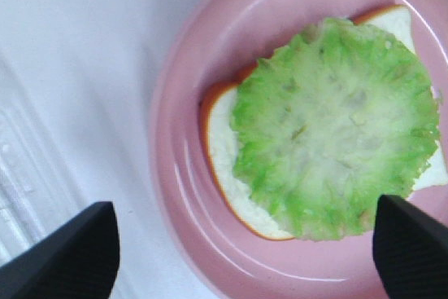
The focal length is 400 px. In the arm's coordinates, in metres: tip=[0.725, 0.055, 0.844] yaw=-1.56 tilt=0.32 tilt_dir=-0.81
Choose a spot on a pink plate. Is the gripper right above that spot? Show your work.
Pink plate: at (295, 284)
Going straight down, the gripper lands at: (196, 151)
Gap right in the image ≈ 0.061 m
Gap up in the image ≈ -0.084 m
Image right, in the arm's axes = (cos(yaw), sin(yaw)) = (cos(-1.56), sin(-1.56)) = (0.011, -1.000)
Image up, in the arm's axes = (-sin(yaw), cos(yaw)) = (1.000, 0.011)
Move = gap right * image right + gap up * image up = 0.061 * (0.011, -1.000) + (-0.084) * (1.000, 0.011) = (-0.083, -0.062) m
Target = tip + move = (0.725, 0.055) + (-0.083, -0.062) = (0.642, -0.007) m
Length of the move = sqrt((-0.083)^2 + (-0.062)^2) = 0.104 m
Lined up (within 0.02 m)? 0.104 >= 0.02, so no
